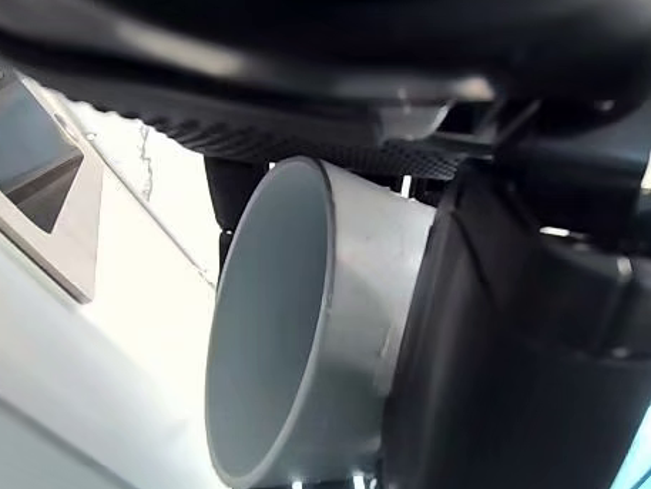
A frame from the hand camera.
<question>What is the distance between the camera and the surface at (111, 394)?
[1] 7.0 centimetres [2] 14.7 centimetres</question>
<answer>2</answer>
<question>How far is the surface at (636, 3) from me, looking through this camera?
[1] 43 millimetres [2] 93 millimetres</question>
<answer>1</answer>
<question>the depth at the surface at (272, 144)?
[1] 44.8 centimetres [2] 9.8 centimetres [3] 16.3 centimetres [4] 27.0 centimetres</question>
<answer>2</answer>
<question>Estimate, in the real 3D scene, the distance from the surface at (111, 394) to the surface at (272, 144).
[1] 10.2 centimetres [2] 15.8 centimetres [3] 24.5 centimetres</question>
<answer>1</answer>
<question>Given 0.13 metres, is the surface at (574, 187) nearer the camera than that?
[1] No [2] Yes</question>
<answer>2</answer>
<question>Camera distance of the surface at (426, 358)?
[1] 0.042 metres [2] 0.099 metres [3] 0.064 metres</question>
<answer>3</answer>
